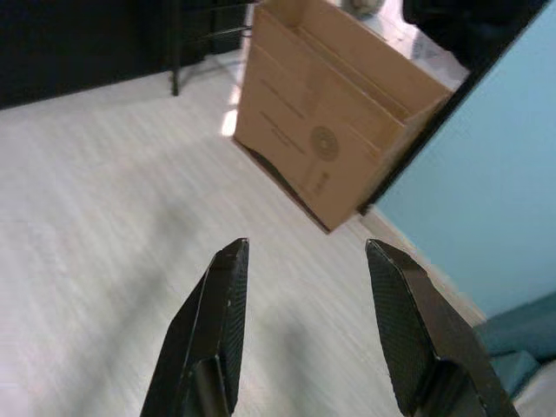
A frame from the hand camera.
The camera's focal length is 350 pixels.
Which has the larger distance to the camera, the surface at <358, 165> or the surface at <198, 328>?
A: the surface at <358, 165> B: the surface at <198, 328>

A

Along the viewing direction, how far away is the surface at <125, 236>?
A: 81.6cm B: 31.8cm C: 50.9cm

A

From where this photo was taken, how far away is the surface at <151, 234>?
A: 83.3cm B: 153.3cm C: 45.2cm

A

What depth would a depth sensor at the camera report for the surface at <249, 174>?
A: 53.9cm B: 185.9cm C: 100.1cm D: 29.0cm

C

